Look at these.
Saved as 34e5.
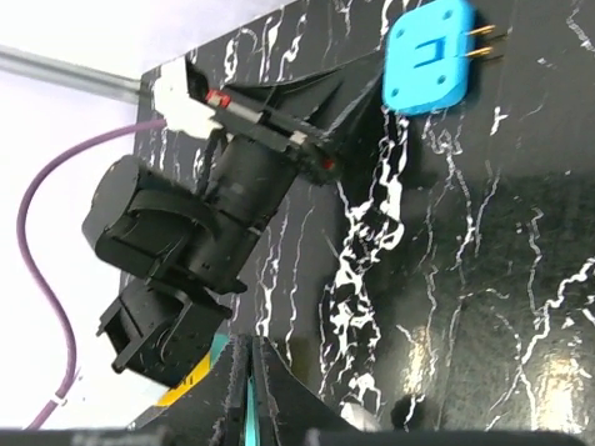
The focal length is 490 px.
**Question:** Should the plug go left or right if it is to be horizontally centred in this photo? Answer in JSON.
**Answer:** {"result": "left"}

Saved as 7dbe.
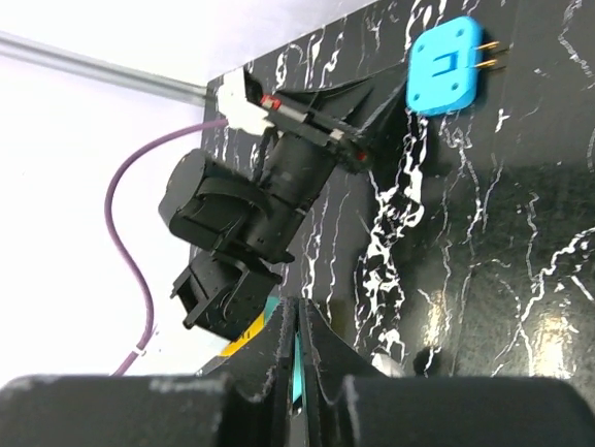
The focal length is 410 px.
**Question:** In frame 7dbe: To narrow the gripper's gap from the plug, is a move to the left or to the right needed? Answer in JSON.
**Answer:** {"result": "right"}

